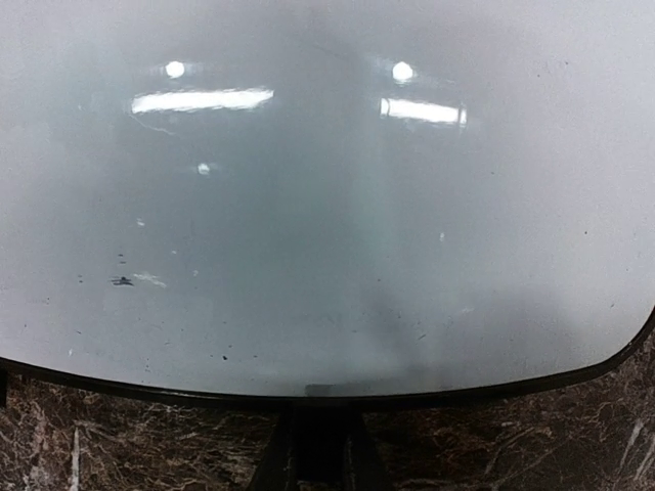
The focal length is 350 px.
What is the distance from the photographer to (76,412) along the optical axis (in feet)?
0.345

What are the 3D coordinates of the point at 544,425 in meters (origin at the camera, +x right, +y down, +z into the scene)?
(0.086, 0.068, 0.102)

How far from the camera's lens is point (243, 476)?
100 millimetres

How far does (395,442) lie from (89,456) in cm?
11.6

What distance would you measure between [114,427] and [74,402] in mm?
22

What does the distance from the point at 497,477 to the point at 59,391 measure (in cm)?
17.3

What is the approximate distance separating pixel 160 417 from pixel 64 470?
2.18 inches

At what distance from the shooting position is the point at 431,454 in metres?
0.102

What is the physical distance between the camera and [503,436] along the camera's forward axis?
0.102 meters

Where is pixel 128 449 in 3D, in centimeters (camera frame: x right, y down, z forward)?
(-7.0, 7.5, 10.1)

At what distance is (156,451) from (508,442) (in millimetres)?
127

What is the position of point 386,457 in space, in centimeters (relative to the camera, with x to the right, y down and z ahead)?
(2.3, 7.1, 10.2)

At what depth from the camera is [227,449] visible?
0.338 ft

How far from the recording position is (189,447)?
0.103 metres

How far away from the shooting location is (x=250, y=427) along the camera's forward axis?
106 mm

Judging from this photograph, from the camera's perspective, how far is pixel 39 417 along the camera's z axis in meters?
0.103

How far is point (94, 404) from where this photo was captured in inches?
4.21
